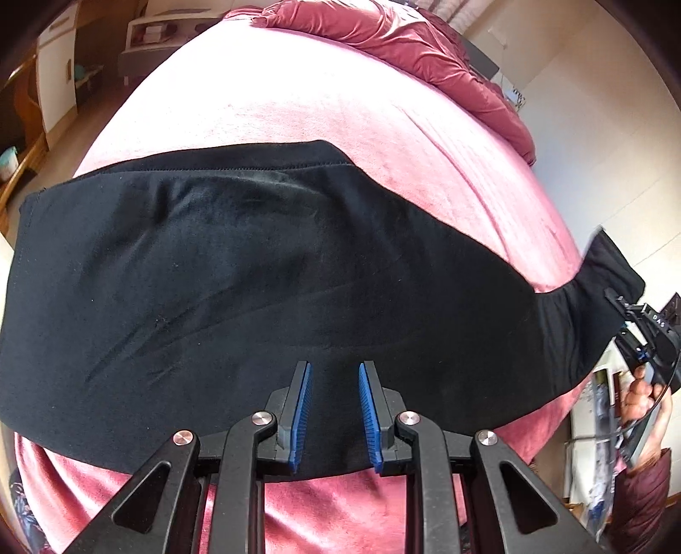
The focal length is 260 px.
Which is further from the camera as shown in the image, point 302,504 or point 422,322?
point 422,322

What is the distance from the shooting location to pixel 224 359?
13.5 centimetres

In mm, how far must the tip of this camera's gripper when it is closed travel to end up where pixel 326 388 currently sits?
30

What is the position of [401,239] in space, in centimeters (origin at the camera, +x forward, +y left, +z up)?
(21.7, -5.7, 4.9)

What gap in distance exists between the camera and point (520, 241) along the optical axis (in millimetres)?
383

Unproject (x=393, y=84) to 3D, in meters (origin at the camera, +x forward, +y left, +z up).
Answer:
(0.493, -0.150, 0.542)

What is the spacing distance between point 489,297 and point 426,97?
2.198 feet

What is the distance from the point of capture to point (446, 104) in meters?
0.65

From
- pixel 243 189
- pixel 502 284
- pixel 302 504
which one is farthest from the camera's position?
pixel 502 284

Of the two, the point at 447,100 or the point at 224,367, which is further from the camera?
the point at 447,100

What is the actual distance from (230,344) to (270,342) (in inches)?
0.91

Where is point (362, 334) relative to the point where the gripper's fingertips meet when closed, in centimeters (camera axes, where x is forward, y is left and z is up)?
(4.3, -1.9, 1.0)

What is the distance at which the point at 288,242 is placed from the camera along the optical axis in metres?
0.17

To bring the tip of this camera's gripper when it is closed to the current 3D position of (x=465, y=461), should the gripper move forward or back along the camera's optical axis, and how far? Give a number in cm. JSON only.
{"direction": "back", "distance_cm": 6.9}

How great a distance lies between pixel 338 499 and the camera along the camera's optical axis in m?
0.14

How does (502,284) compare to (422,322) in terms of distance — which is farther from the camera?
(502,284)

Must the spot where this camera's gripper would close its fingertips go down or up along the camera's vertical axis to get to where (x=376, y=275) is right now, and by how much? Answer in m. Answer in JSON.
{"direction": "up", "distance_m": 0.050}

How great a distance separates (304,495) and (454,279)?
219 mm

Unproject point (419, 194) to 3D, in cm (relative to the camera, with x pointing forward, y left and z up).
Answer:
(28.1, -10.1, 12.1)

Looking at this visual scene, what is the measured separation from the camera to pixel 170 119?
0.617 ft

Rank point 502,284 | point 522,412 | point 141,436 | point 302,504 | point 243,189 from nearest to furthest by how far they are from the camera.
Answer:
point 141,436, point 302,504, point 243,189, point 522,412, point 502,284

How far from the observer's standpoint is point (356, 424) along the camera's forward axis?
0.15 m

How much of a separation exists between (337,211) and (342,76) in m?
0.41

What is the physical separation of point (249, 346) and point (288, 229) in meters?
0.08

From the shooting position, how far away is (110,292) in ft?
0.38

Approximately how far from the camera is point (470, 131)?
0.59 metres

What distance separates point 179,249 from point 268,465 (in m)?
0.14
